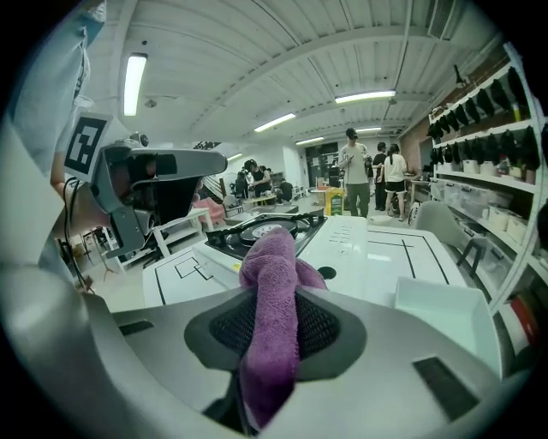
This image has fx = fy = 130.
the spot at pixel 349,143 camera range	1.64 meters
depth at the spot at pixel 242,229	0.31 meters
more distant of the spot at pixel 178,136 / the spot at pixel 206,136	The spot at pixel 206,136
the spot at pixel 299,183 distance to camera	5.68 meters
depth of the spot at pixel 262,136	4.49 meters
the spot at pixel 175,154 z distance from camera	0.11 meters
